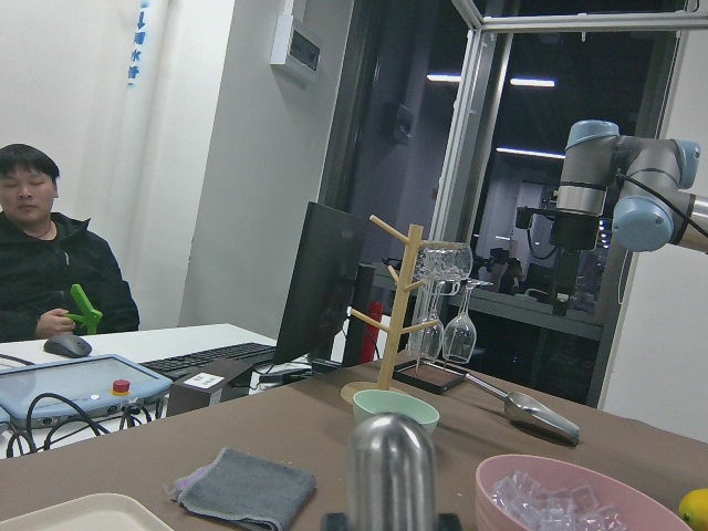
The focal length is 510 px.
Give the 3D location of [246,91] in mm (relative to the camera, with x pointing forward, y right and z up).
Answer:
(2483, -523, 855)

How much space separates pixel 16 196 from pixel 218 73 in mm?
1168

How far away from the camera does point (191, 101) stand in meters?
2.382

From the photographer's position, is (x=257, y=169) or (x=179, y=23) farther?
(x=257, y=169)

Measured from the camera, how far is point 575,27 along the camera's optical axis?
49.42 inches

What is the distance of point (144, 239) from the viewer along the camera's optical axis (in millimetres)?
2499

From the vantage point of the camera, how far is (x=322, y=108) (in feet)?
10.102

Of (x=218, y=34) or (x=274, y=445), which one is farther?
(x=218, y=34)

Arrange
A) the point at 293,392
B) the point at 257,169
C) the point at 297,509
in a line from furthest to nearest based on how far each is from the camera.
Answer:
the point at 257,169 → the point at 293,392 → the point at 297,509

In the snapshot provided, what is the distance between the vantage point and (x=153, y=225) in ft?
8.130

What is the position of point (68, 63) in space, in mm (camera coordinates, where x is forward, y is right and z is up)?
(2272, -1270, 909)

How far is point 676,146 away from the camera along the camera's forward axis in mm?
827

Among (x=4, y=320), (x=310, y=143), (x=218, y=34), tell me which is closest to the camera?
(x=4, y=320)

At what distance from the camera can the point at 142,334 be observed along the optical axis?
1.476 m

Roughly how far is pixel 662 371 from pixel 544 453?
1.581 meters

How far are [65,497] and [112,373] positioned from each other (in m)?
0.600

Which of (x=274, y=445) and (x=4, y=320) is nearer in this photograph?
(x=274, y=445)

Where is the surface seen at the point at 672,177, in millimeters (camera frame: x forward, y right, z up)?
(795, 492, 141)

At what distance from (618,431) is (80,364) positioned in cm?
113.2

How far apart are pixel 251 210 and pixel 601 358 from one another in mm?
1878

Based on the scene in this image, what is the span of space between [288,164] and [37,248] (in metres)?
1.581

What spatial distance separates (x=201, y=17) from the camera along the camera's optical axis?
7.708 feet

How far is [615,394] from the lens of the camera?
87.42 inches
